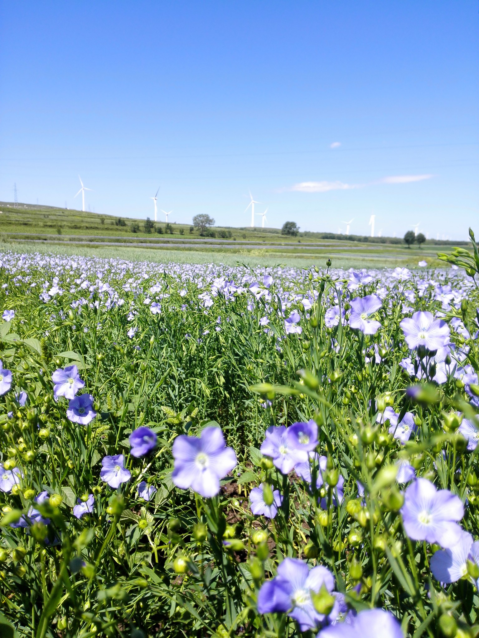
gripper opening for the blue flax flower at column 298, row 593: 2.4 cm.
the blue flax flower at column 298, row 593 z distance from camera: 16.0 cm.
